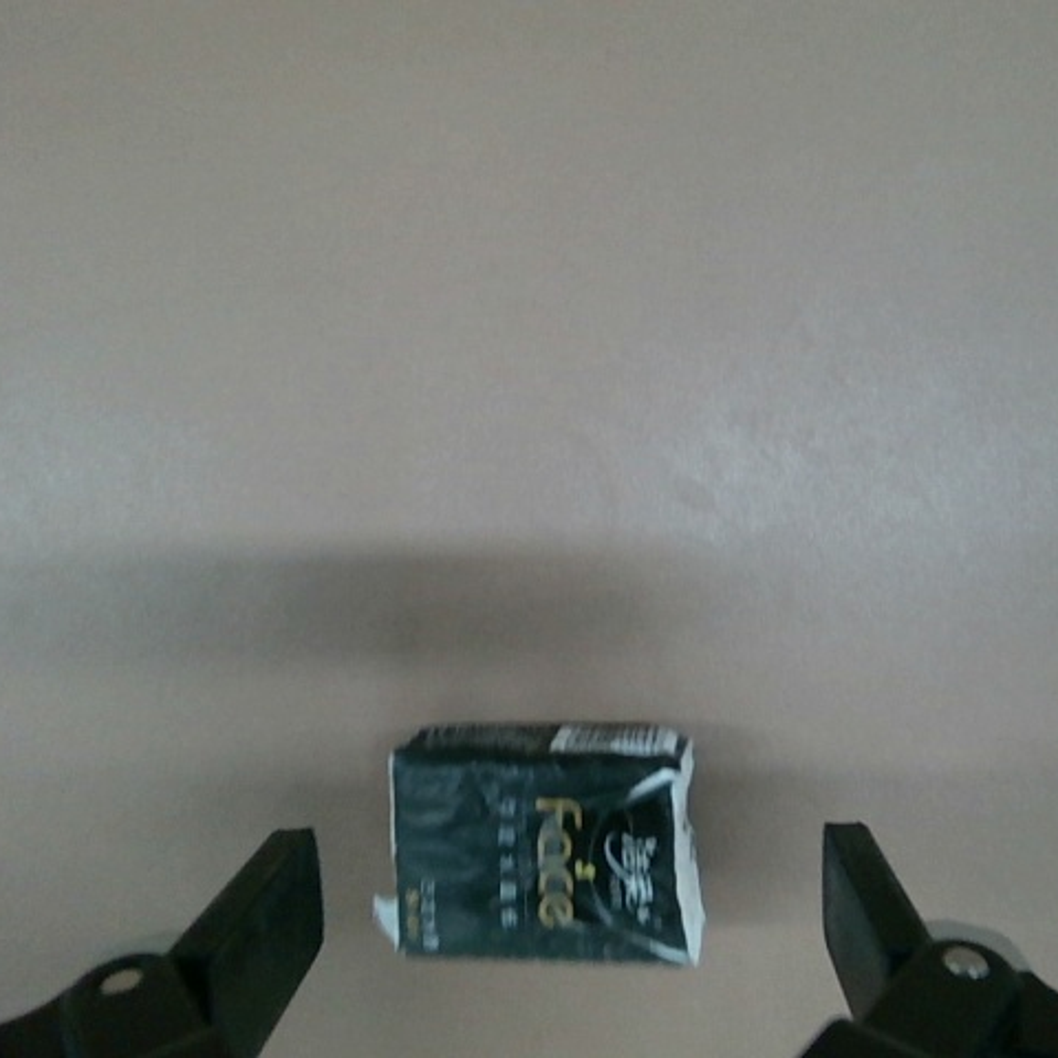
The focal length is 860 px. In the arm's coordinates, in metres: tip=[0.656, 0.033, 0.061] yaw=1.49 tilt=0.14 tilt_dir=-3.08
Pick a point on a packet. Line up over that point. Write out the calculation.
Packet: at (541, 871)
Where the gripper would land: (584, 793)
Gap right in the picture ≈ -0.011 m
Gap up in the picture ≈ -0.019 m
Picture right, in the arm's axes = (cos(yaw), sin(yaw)) = (cos(1.49), sin(1.49)) = (0.081, 0.997)
Picture up, in the arm's axes = (-sin(yaw), cos(yaw)) = (-0.997, 0.081)
Move = gap right · picture right + gap up · picture up = -0.011 · (0.081, 0.997) + (-0.019) · (-0.997, 0.081) = (0.018, -0.013) m
Target = tip + move = (0.656, 0.033) + (0.018, -0.013) = (0.674, 0.020) m
Distance to move = √(0.018² + (-0.013)²) = 0.022 m
Lined up before moving (within 0.02 m)? 0.022 ≥ 0.02, so no
